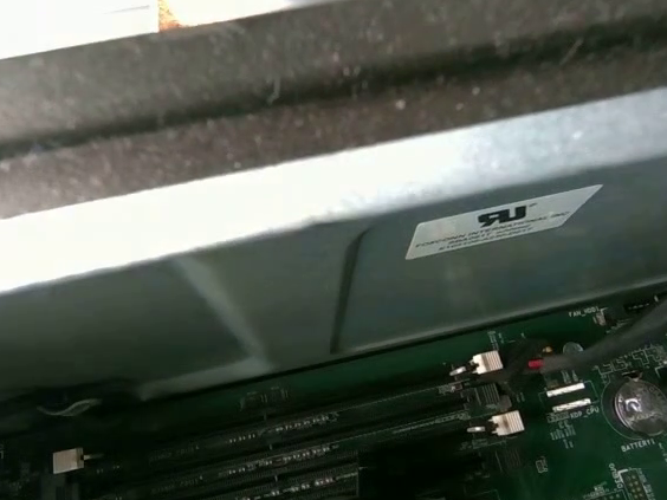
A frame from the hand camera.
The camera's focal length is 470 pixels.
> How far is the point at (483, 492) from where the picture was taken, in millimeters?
Relative to the camera, the point at (483, 492) sits at a depth of 160 millimeters.
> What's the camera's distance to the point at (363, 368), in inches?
The point at (363, 368) appears at a camera distance of 6.9 inches.
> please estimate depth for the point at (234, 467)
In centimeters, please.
From the lens, the point at (234, 467) is about 15.9 centimeters away.
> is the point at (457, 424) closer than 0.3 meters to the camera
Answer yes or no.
yes
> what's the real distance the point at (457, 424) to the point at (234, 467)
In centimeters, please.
A straight line from the point at (457, 424) to the point at (234, 467) would be 8.0 centimeters long.
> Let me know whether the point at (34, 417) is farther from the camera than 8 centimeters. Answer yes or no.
yes
